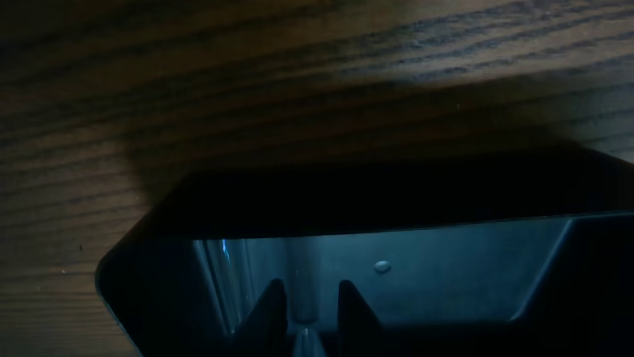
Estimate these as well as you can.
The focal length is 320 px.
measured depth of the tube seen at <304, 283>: 15 cm
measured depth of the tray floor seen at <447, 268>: 15 cm
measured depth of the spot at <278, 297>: 8 cm
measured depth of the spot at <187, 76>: 10 cm
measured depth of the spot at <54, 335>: 17 cm
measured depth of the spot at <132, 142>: 11 cm
